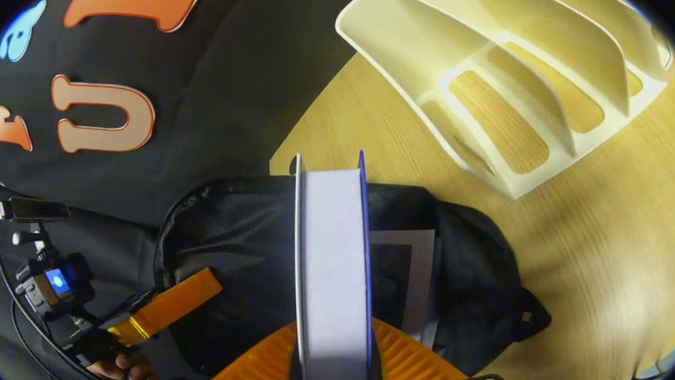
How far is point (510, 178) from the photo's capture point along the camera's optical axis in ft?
0.760

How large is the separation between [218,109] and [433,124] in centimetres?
54.5

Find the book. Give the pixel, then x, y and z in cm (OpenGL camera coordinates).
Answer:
[333,282], at (-0.1, -4.6, -11.3)

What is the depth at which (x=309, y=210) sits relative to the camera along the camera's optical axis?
12.7cm

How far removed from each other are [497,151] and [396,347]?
0.802 ft

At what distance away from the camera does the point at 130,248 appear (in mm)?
621

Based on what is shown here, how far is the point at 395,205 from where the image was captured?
285 millimetres

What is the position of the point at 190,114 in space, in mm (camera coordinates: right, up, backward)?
(-340, 212, -543)

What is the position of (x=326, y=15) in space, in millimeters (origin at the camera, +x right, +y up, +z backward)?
(-16, 380, -409)

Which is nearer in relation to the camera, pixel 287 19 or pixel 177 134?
pixel 287 19

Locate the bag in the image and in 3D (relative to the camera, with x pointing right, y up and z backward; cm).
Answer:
[241, 257], at (-7.6, -6.0, -19.7)

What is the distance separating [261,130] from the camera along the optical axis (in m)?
0.650

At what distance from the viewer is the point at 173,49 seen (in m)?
0.365

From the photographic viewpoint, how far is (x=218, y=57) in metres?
0.427

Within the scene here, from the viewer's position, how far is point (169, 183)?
24.15 inches

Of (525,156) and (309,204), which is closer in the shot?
(309,204)

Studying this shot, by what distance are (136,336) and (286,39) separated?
0.553 m

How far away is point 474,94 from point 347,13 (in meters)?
0.180

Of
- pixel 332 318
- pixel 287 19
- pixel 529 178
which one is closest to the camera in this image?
pixel 332 318
